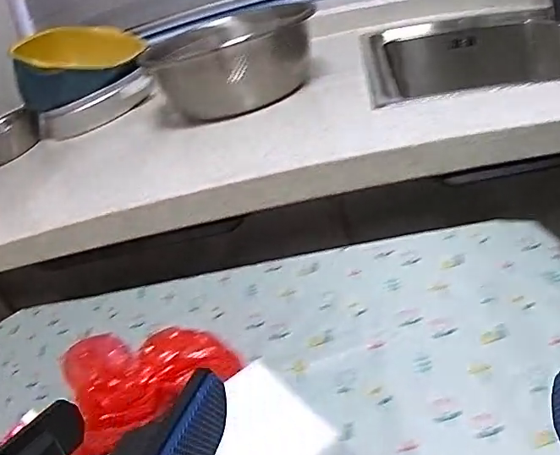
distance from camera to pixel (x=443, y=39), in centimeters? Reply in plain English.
It's about 91.6 centimetres away.
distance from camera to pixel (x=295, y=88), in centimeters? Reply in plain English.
It's about 74.7 centimetres away.
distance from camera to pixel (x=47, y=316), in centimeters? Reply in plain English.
It's about 59.0 centimetres away.
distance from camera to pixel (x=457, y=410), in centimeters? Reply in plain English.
It's about 31.8 centimetres away.
